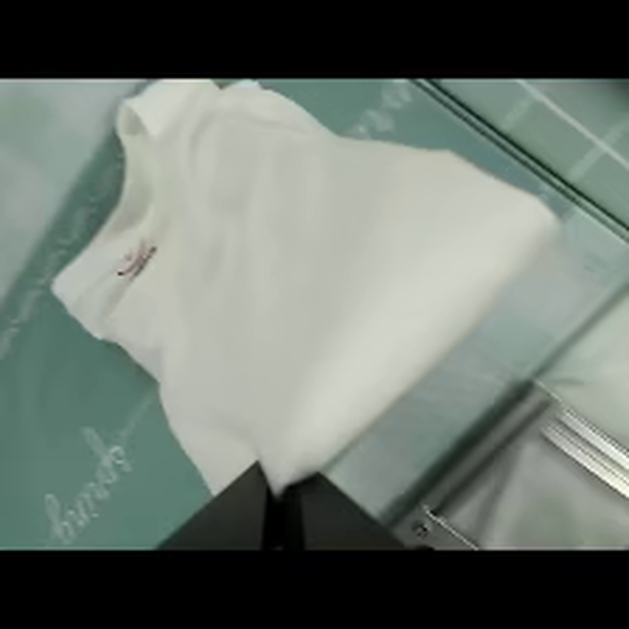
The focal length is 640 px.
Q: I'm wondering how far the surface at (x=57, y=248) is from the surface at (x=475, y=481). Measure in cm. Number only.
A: 33.0
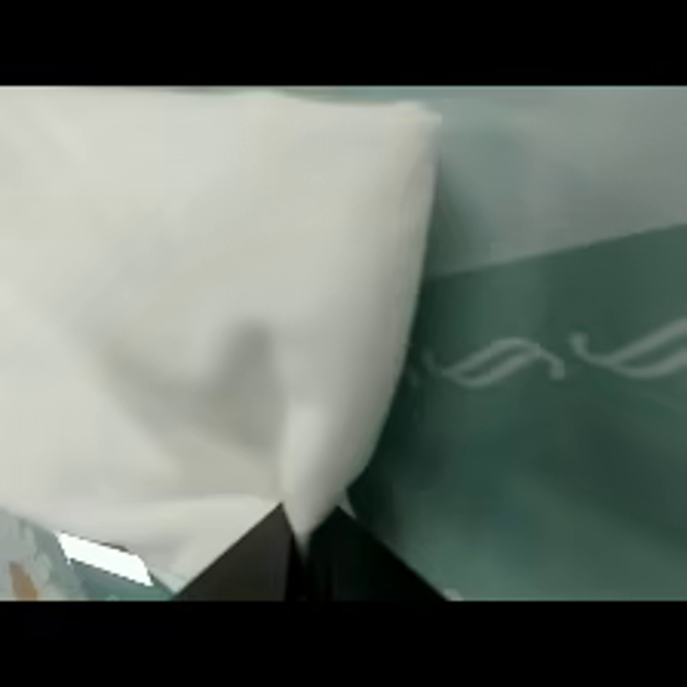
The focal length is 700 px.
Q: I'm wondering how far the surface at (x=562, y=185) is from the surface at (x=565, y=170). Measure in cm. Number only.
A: 0.3
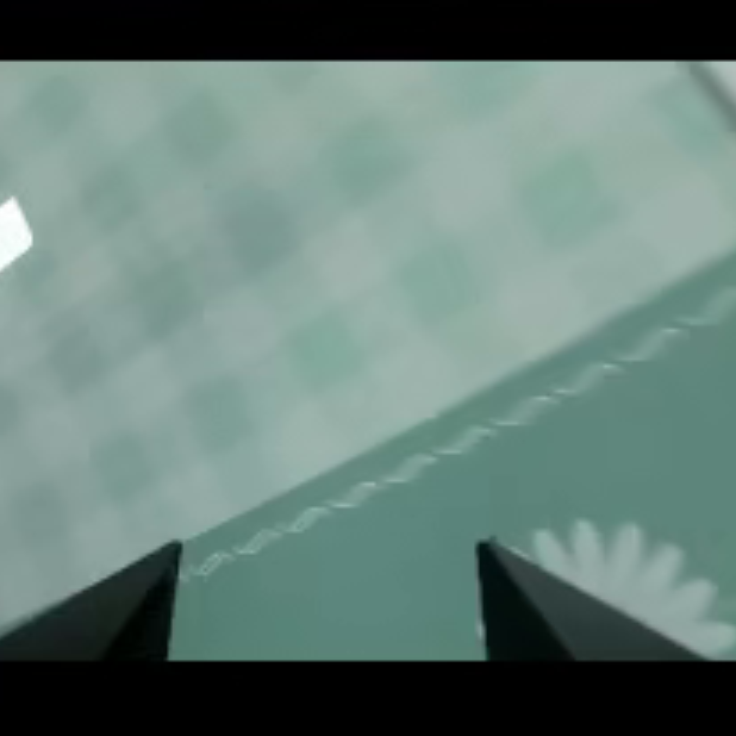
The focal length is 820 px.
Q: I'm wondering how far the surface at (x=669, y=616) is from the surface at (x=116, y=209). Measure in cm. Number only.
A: 40.6
